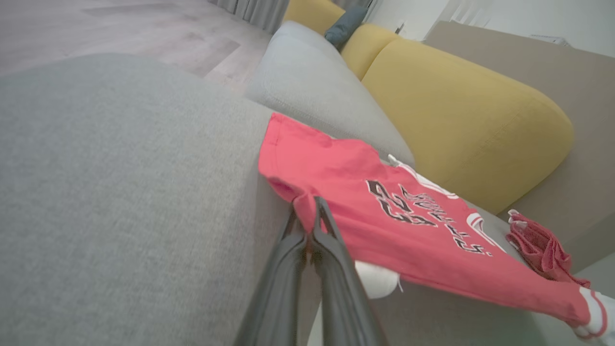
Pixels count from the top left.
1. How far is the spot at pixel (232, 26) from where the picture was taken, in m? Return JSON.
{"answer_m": 2.534}
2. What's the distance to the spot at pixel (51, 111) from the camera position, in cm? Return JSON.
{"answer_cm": 19.8}
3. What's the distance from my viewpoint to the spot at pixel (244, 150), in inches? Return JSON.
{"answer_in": 10.7}
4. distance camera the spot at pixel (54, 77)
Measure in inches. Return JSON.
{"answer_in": 9.3}
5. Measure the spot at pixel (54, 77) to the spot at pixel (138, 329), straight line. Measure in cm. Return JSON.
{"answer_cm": 28.8}
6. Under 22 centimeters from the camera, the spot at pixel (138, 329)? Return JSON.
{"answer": true}
